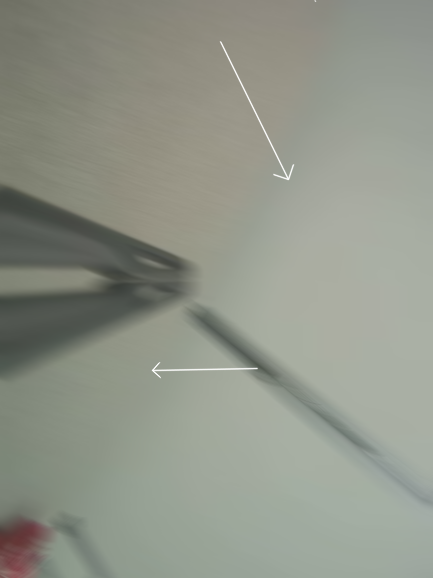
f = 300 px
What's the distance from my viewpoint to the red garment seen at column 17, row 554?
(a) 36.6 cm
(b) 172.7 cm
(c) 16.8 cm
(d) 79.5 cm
(a)
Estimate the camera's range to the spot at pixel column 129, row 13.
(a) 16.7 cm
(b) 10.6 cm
(a)
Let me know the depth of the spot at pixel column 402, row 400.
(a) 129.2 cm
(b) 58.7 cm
(b)
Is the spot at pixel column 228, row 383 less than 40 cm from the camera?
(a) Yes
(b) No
(b)
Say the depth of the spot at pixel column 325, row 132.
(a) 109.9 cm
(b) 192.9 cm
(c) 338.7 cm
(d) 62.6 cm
(d)
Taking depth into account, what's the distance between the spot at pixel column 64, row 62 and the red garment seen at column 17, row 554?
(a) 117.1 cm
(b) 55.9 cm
(b)
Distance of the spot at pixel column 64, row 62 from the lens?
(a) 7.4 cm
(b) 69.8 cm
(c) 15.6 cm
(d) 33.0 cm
(c)
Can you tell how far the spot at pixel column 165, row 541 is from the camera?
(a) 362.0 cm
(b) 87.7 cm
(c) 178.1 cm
(b)
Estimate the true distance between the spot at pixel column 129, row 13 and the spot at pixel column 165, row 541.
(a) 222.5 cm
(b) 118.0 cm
(b)
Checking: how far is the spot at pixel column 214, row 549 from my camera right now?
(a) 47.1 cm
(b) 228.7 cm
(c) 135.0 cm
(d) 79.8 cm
(d)
